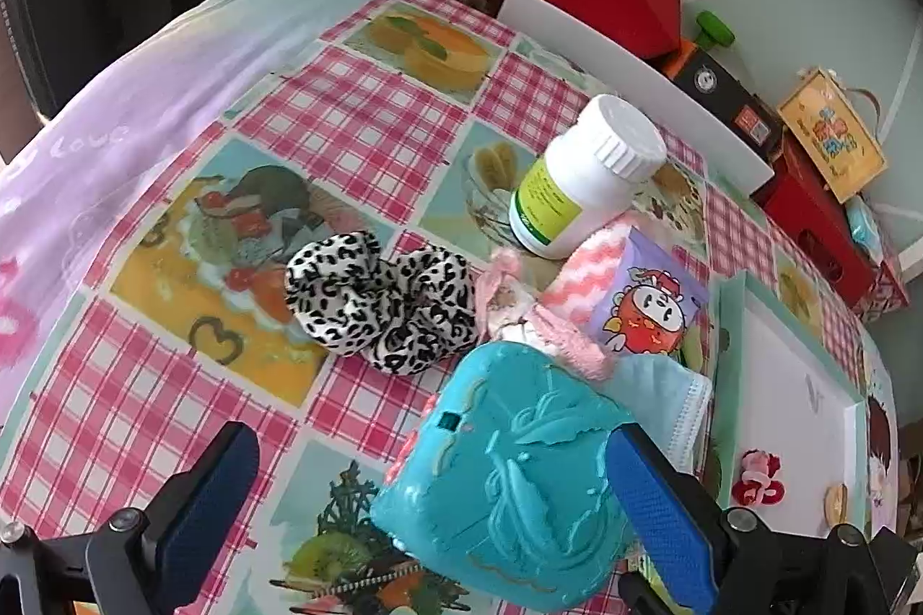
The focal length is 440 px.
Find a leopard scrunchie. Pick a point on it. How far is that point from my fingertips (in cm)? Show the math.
Where the fingertips would meet: pixel (428, 420), depth ≈ 13.1 cm
Leopard scrunchie: pixel (379, 299), depth ≈ 19.5 cm
Ahead = object depth − fingertip depth = 19.5 − 13.1 = 6.4 cm
Right of the fingertips ≈ -2.2 cm
Down from the fingertips ≈ -3.7 cm
Straight-line distance = √(ahead² + right² + down²) = √(6.4² + (-2.2)² + (-3.7)²) = 7.7 cm
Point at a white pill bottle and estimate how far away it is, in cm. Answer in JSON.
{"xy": [589, 177], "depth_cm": 21.2}
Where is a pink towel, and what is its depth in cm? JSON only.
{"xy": [582, 277], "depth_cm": 22.8}
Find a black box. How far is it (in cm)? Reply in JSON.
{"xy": [722, 88], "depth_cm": 39.3}
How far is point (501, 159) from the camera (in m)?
0.300
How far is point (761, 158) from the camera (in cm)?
43.5
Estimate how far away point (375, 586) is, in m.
0.168
